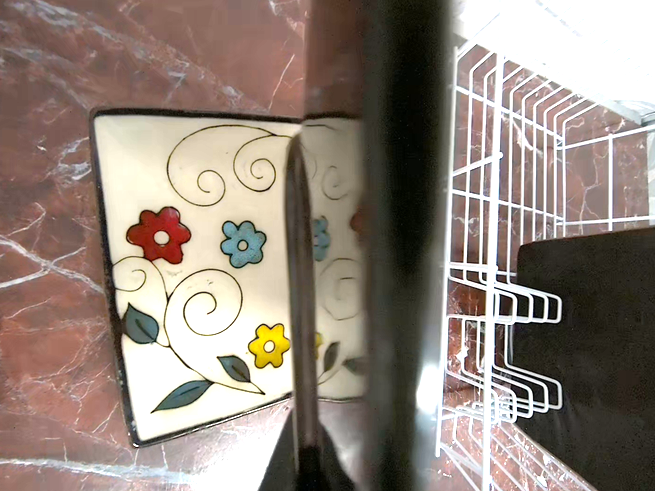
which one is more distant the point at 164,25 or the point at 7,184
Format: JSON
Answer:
{"value": "point at 164,25"}
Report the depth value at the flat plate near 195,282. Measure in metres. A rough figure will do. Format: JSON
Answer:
{"value_m": 0.24}
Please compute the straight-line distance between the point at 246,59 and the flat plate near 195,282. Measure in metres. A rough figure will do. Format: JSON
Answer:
{"value_m": 0.18}
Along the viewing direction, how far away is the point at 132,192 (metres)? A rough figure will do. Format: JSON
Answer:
{"value_m": 0.21}
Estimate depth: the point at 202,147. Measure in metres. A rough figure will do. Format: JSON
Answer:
{"value_m": 0.24}
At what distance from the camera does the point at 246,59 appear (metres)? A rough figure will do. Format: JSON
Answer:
{"value_m": 0.27}
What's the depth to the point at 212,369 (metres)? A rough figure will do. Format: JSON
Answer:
{"value_m": 0.24}
